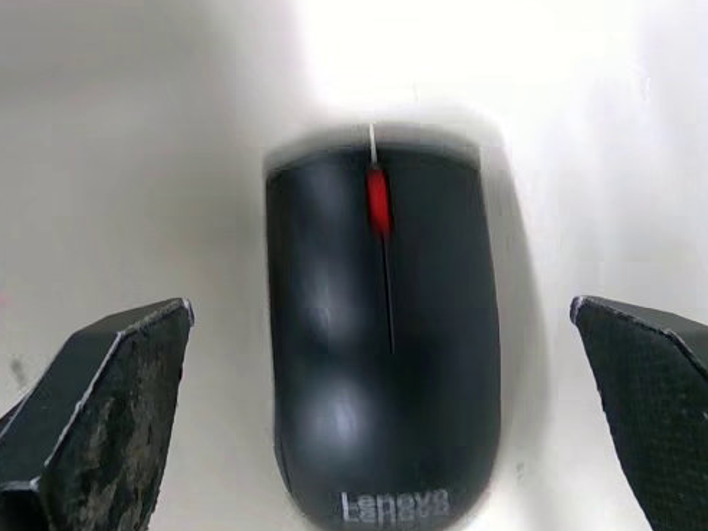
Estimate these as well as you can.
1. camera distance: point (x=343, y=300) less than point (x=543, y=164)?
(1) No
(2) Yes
2
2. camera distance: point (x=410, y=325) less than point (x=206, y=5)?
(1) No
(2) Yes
2
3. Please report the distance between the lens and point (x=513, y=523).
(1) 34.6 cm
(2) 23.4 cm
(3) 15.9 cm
3
